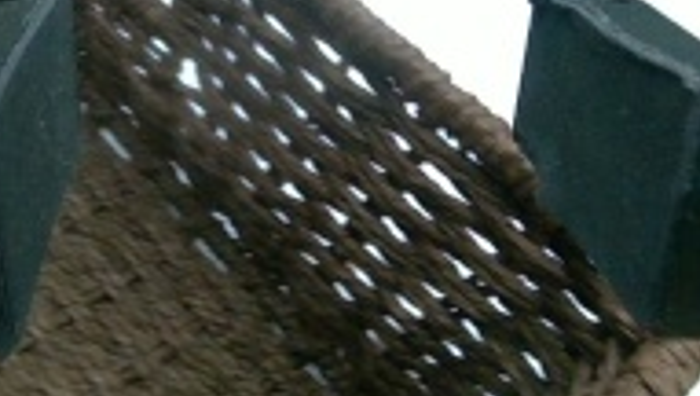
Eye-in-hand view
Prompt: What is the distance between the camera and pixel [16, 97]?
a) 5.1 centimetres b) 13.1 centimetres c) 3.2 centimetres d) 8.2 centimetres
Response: d

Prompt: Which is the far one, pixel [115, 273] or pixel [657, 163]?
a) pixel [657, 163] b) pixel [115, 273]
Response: b

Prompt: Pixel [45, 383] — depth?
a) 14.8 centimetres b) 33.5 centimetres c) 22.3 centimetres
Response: c

